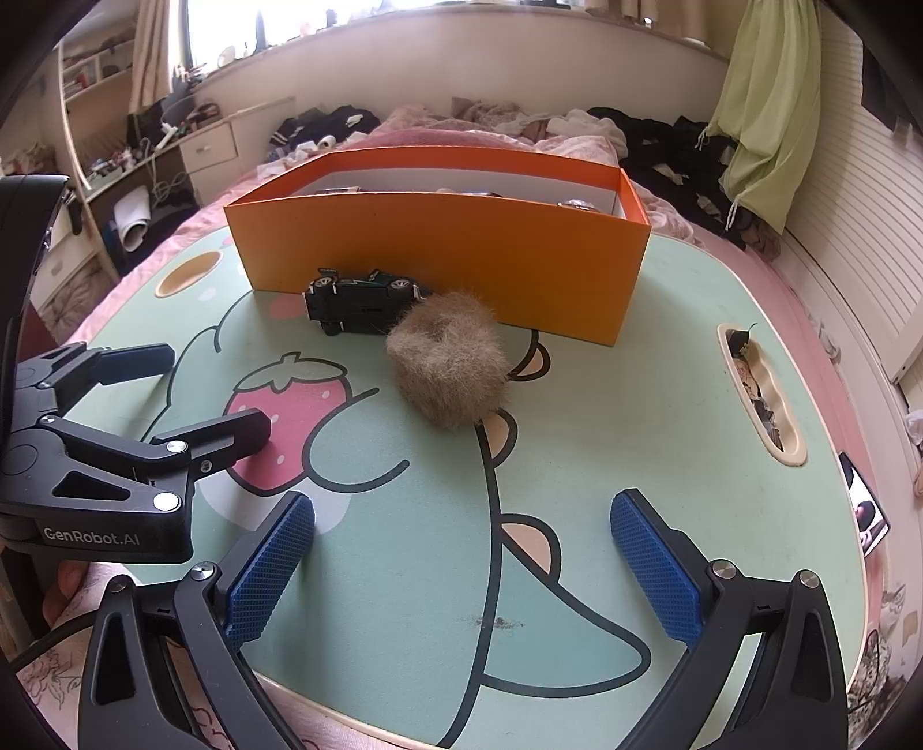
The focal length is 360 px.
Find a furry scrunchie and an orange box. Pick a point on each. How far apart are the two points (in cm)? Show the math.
Furry scrunchie: pixel (450, 366), depth ~ 11.9 cm
Orange box: pixel (549, 266), depth ~ 14.5 cm
Gap across the image ~ 6.2 cm
Depth gap = 14.5 - 11.9 = 2.6 cm
Straight-line distance = sqrt(gap across the image**2 + depth gap**2) = sqrt(6.2**2 + 2.6**2) = 6.7 cm
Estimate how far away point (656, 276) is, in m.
0.221
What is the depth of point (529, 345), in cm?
16.9
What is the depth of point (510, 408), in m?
0.144
